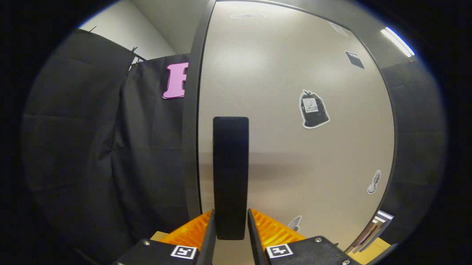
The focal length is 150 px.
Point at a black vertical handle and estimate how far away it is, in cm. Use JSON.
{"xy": [229, 125], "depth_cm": 10.5}
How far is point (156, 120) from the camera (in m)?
0.71
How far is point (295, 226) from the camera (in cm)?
13.9
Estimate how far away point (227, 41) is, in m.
0.13
